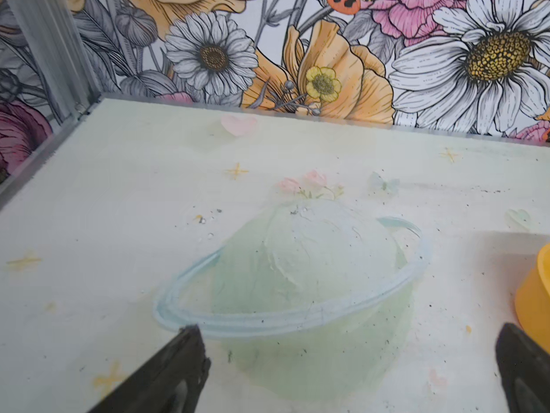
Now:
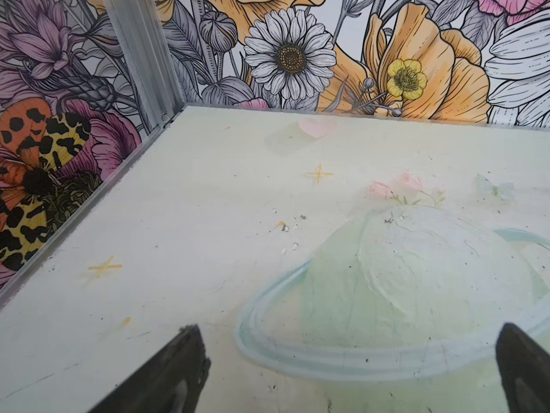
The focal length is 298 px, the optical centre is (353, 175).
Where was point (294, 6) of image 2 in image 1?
[214, 11]
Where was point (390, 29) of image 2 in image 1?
[307, 40]
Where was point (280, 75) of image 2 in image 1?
[204, 72]
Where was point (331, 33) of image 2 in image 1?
[252, 38]
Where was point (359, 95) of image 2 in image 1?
[281, 95]
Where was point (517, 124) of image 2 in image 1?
[417, 126]
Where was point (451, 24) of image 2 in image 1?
[359, 40]
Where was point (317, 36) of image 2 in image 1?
[239, 40]
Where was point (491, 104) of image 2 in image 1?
[395, 109]
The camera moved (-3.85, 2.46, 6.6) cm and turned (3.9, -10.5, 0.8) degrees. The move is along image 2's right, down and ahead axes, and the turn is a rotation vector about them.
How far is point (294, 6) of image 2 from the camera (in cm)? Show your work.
Same point in image 1: (214, 11)
Lens distortion: small, but non-square pixels can throw off triangulation
Estimated depth ≈ 38.5 cm
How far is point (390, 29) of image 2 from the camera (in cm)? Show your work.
Same point in image 1: (307, 40)
Lens distortion: small, but non-square pixels can throw off triangulation
Estimated depth ≈ 39.6 cm
